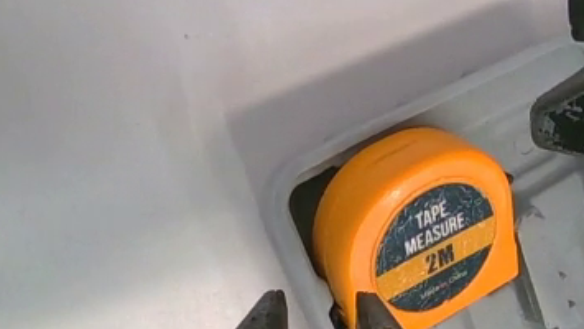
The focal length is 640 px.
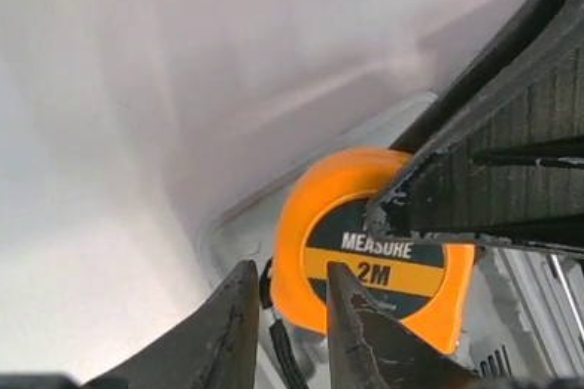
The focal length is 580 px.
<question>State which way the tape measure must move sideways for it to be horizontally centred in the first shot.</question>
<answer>left</answer>
